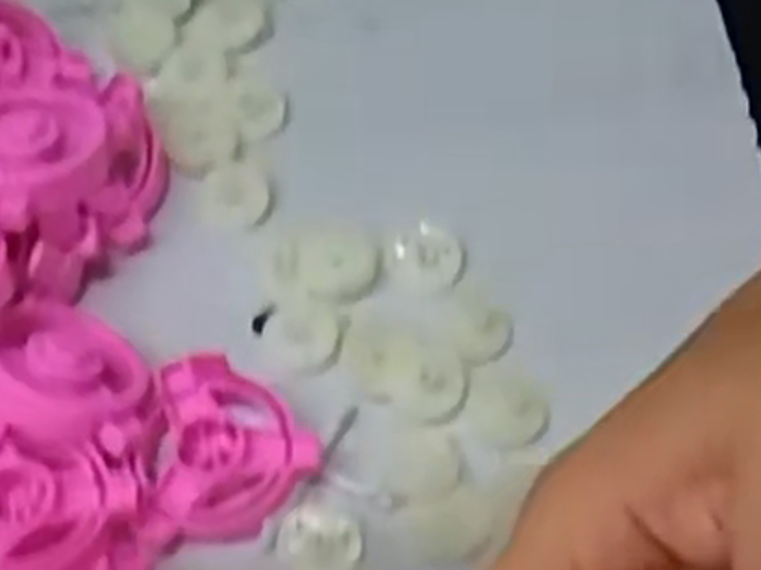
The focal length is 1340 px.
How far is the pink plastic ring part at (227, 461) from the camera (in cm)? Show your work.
Edge pixels: (218, 355), (218, 542)
Physical size ≈ 5.4 cm
Size in pixels = 542 − 355 = 187 px
Depth = focal length × physical size ÷ size in pixels = 1340 × 5.4 ÷ 187 = 38.7 cm
